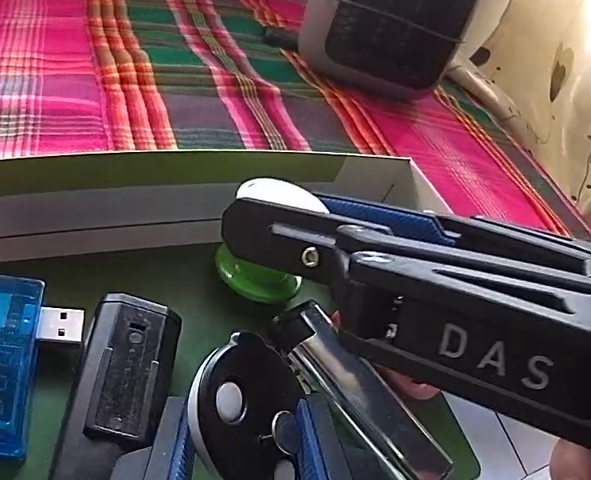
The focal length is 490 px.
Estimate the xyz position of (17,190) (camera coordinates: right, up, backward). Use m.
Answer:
(-0.089, 0.018, -0.141)

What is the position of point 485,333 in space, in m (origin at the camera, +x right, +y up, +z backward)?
(0.031, -0.015, -0.075)

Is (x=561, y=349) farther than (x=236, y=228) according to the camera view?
No

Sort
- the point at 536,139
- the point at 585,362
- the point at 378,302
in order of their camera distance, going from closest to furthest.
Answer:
1. the point at 585,362
2. the point at 378,302
3. the point at 536,139

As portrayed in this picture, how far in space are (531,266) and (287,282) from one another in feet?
0.314

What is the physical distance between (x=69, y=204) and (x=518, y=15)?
0.566m

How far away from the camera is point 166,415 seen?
0.102m

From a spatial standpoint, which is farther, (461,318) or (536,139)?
(536,139)

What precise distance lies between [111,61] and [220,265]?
169 millimetres

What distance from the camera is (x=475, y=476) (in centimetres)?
15.9

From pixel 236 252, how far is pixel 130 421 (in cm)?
6.2

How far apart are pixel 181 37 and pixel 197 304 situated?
0.769 feet

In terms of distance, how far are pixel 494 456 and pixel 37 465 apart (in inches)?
6.36

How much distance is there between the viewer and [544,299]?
0.262ft

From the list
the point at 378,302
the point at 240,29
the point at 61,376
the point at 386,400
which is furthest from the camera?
the point at 240,29

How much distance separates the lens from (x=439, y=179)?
0.999 ft

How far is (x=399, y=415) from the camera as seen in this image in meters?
0.152

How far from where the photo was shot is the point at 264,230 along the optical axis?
14.2 centimetres

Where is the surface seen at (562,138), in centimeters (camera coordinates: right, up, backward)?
(31.4, 12.3, -50.7)

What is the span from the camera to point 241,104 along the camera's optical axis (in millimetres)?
279

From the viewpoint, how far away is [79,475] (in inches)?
3.70

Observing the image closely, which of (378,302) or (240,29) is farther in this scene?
(240,29)

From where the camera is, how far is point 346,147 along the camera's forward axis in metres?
0.288
